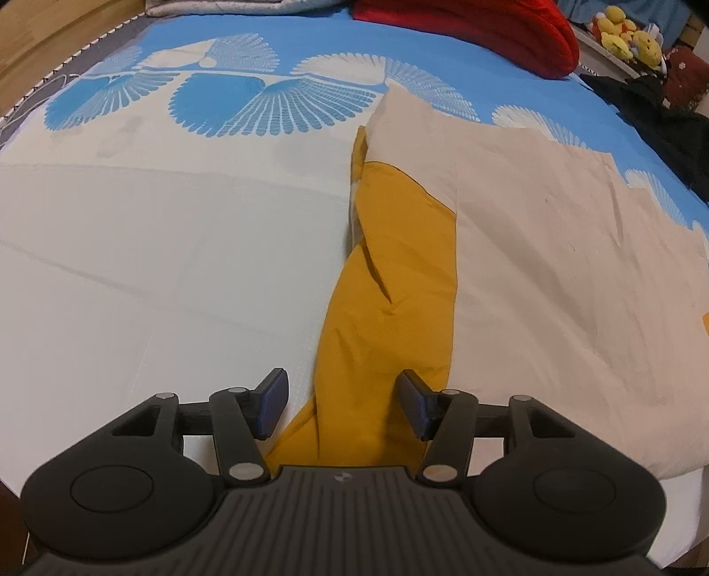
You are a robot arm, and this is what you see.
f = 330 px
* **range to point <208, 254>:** 0.240m
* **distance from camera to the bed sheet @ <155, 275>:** 0.226m
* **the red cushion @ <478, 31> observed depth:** 0.536m
